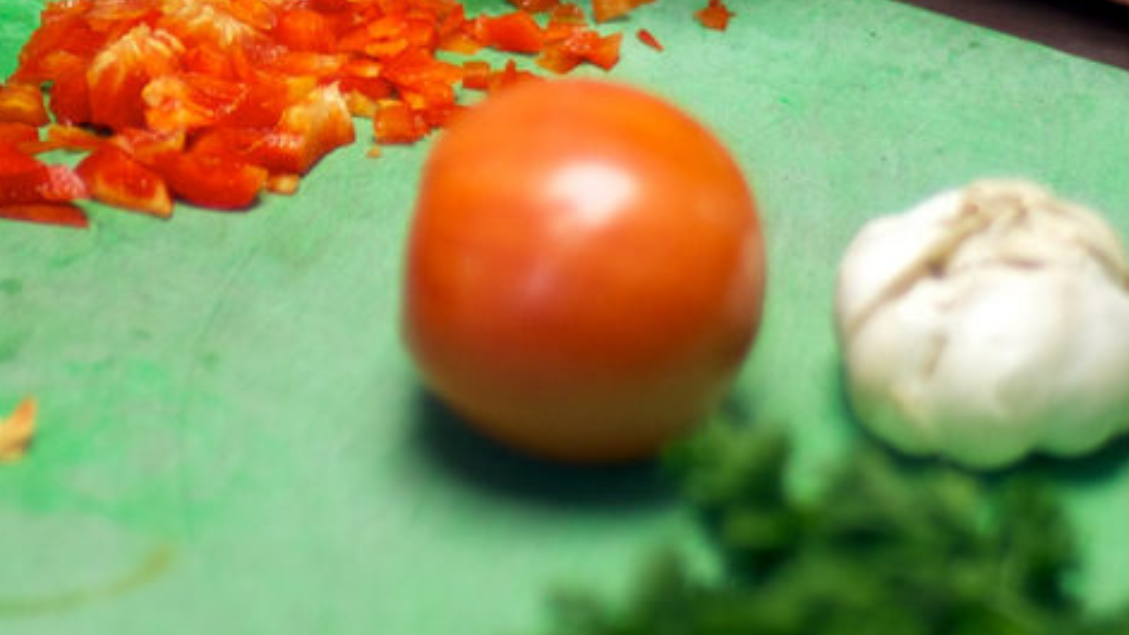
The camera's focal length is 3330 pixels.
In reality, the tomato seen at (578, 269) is 7 cm wide.
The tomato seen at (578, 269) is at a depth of 59 cm.
